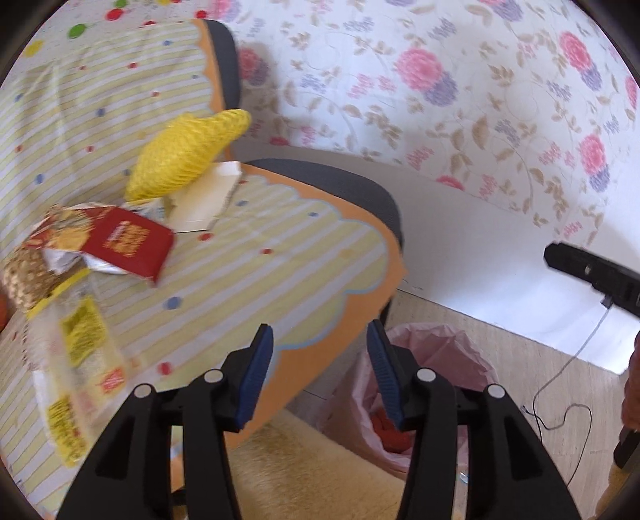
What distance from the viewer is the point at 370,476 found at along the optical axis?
0.182 m

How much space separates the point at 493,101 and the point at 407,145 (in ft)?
0.843

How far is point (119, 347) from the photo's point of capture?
0.445 feet

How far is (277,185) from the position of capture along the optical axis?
33.9 centimetres

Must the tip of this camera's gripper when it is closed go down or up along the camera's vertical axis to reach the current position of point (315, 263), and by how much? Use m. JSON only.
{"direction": "up", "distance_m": 0.041}

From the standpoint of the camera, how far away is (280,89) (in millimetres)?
553

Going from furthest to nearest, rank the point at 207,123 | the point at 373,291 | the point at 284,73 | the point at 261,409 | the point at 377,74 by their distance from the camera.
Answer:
the point at 284,73 > the point at 377,74 > the point at 207,123 > the point at 373,291 > the point at 261,409

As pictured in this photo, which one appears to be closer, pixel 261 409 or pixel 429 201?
pixel 261 409

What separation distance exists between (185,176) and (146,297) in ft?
0.612

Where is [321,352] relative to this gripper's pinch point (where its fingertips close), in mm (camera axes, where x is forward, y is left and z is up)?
(53, -2, -29)

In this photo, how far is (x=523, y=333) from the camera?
2.201 feet

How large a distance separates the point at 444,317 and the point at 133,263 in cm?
84.6

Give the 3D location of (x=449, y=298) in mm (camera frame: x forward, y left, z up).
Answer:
(752, -446, -98)

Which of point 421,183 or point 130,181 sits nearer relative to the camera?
point 130,181

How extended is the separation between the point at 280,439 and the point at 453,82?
70.2 cm

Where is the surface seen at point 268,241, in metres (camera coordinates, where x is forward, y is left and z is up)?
(0.247, 0.052, 0.029)

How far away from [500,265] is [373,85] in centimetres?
60.4

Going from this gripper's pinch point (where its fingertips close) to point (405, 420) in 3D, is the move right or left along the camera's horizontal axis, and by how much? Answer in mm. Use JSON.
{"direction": "right", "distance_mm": 26}

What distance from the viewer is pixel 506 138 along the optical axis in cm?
38.6

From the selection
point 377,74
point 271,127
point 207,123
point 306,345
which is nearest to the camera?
point 306,345

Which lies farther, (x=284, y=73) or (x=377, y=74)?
(x=284, y=73)

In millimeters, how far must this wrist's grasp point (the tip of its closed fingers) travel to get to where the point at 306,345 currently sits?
54

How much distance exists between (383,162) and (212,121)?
458 mm

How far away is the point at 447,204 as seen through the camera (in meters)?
0.571

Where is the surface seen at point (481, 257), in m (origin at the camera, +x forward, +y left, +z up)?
(0.607, -0.474, 0.038)

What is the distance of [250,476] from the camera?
0.548 feet

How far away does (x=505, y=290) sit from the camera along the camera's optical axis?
62.4 centimetres
